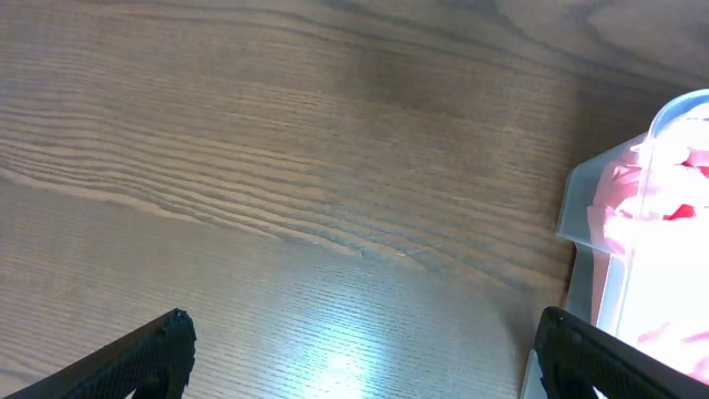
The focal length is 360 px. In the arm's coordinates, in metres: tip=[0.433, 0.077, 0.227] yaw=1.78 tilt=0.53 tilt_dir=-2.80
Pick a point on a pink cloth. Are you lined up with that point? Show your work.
Pink cloth: pixel (666, 314)
Going straight down, the gripper lands at: (375, 254)
Error right in the picture ~ 0.186 m
Error up in the picture ~ -0.028 m
Picture right, in the arm's axes = (cos(yaw), sin(yaw)) = (cos(1.78), sin(1.78)) = (-0.208, 0.978)
Picture up, in the arm's axes = (-sin(yaw), cos(yaw)) = (-0.978, -0.208)
Move = error right * picture right + error up * picture up = 0.186 * (-0.208, 0.978) + (-0.028) * (-0.978, -0.208) = (-0.011, 0.188) m
New position = tip + move = (0.433, 0.077) + (-0.011, 0.188) = (0.422, 0.265) m
Length of the move = sqrt((-0.011)**2 + 0.188**2) = 0.188 m
Lined up (within 0.02 m)? 0.188 >= 0.02, so no
